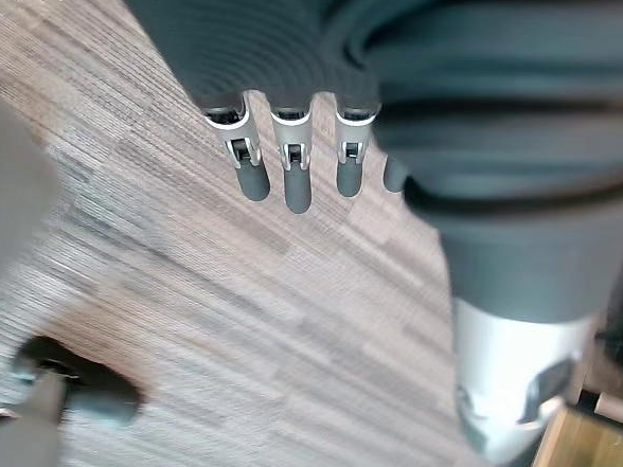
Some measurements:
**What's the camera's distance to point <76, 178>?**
I'd estimate 464 millimeters.

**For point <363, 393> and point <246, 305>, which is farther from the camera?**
That would be point <363, 393>.

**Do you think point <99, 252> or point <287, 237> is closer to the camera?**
point <99, 252>

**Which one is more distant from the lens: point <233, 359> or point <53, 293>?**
Point <233, 359>.

